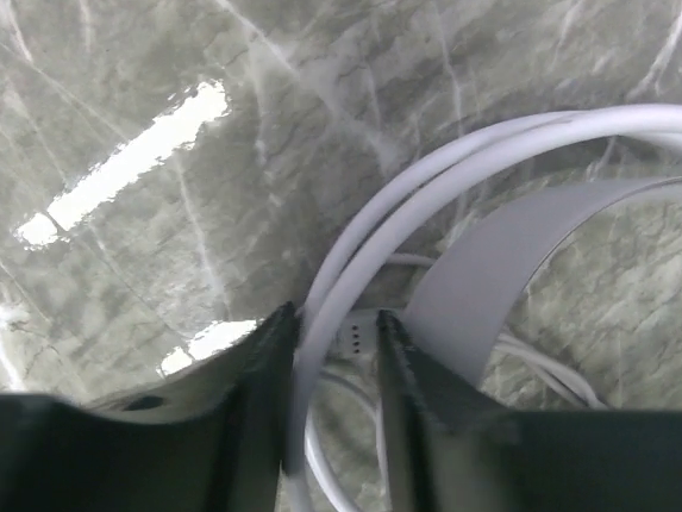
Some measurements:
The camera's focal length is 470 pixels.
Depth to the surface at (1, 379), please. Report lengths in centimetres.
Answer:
15.2
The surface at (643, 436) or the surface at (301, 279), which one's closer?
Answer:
surface at (643, 436)
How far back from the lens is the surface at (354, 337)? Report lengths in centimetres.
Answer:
16.2
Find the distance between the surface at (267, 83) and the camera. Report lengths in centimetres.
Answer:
13.0
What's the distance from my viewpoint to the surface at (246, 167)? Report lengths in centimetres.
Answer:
13.8
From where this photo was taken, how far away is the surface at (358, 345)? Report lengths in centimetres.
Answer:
16.3
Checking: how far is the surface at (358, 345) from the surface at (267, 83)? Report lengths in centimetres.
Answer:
9.0
